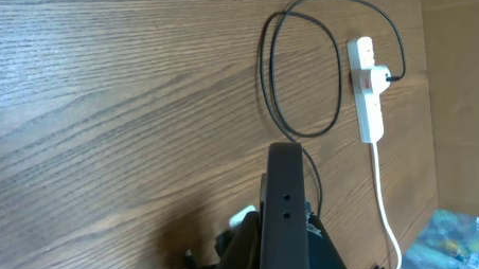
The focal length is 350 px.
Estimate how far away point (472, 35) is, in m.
0.882
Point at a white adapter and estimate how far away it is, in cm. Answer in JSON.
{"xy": [370, 75], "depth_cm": 62.9}
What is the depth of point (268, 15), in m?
0.500
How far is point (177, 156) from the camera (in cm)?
39.0
